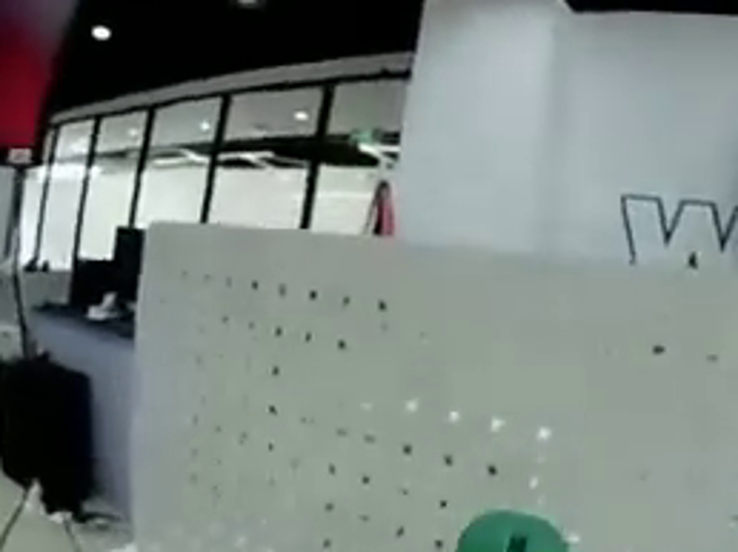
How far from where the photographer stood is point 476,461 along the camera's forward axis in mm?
307

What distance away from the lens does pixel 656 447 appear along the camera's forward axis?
255 mm

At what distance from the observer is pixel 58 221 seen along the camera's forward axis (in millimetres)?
5828

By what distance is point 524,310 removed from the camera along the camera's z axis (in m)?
0.297

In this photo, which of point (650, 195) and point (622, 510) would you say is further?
point (650, 195)

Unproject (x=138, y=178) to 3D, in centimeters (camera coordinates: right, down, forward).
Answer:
(-216.9, -89.1, 530.2)

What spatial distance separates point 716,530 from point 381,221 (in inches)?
100.18

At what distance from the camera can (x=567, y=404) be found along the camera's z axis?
0.281 meters

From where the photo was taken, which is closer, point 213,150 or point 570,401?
point 570,401

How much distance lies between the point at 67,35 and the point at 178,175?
15.247ft

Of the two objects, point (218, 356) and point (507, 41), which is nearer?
point (218, 356)

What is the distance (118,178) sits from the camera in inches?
215.56

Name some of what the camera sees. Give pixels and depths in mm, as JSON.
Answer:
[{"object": "pegboard", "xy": [665, 533], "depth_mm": 248}]

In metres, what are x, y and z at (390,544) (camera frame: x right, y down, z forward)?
(0.008, 0.159, 0.334)

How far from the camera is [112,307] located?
8.516 ft

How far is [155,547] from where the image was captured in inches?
18.31

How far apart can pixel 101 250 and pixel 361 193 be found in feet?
10.058

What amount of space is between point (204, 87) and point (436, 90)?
2.797 m
